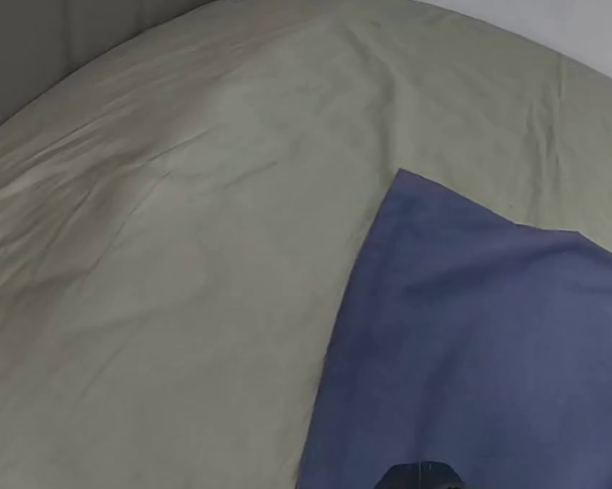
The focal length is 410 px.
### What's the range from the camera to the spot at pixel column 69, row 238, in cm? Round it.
About 26 centimetres.

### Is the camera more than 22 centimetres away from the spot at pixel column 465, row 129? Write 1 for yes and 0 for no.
1

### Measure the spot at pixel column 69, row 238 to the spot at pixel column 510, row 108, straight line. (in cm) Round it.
Roughly 50 centimetres.

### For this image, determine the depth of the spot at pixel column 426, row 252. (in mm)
I'd estimate 270 millimetres.

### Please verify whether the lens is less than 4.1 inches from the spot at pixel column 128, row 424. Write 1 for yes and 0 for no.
0

